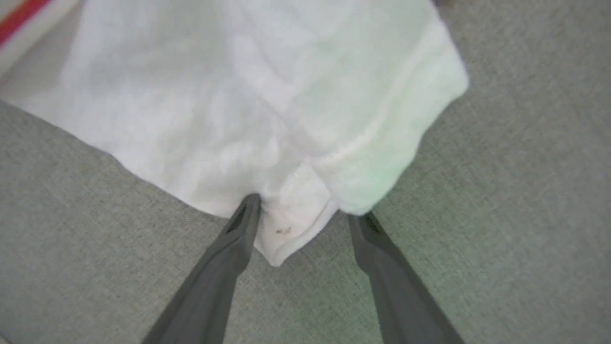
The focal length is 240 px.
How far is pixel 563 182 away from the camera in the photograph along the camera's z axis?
88 mm
